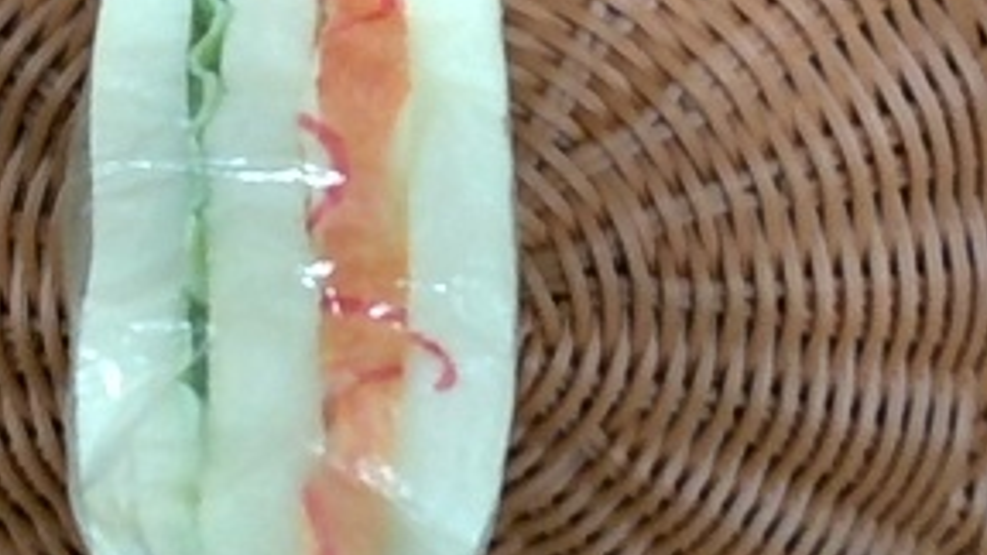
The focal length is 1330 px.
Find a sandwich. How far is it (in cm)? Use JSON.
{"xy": [299, 371], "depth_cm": 13.5}
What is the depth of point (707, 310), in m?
0.22
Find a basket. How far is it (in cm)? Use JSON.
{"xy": [930, 29], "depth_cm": 21.4}
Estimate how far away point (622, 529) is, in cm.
23.3
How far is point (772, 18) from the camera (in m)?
0.21
